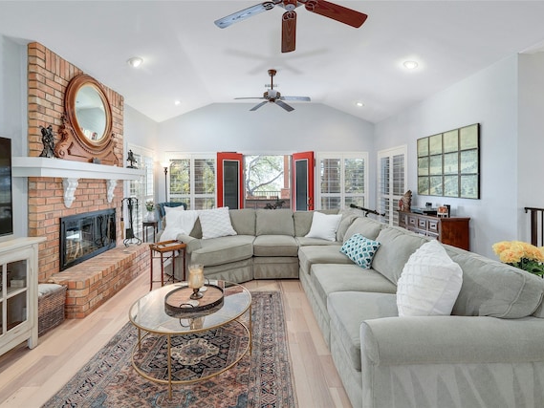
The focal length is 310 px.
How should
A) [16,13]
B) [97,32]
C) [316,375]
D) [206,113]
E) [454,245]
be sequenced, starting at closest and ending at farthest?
[316,375]
[16,13]
[97,32]
[454,245]
[206,113]

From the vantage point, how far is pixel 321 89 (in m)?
5.79

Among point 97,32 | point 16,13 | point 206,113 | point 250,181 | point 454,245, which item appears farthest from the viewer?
point 250,181

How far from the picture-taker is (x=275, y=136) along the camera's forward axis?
22.5 ft

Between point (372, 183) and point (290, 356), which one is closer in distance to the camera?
point (290, 356)

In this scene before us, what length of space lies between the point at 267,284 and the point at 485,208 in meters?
2.79

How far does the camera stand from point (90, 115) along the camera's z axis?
12.5ft

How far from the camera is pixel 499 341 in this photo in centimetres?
137

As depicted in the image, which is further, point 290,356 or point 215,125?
point 215,125

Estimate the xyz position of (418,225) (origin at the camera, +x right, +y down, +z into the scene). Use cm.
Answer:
(214, 32, 452)

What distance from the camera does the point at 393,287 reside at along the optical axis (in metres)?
2.33

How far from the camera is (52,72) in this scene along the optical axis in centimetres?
310

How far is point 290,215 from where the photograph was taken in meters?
4.69

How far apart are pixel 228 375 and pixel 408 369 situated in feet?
3.82

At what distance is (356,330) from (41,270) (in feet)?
9.76

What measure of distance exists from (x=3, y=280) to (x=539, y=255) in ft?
11.0

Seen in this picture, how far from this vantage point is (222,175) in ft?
22.1

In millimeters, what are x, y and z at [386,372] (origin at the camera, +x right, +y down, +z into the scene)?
(506, 743, 1361)

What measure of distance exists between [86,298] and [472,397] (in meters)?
3.08

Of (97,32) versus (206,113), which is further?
(206,113)

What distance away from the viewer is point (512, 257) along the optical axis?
5.79ft

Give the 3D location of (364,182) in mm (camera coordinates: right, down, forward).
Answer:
(2091, -474, 6944)

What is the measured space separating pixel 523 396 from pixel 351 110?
6.01 metres
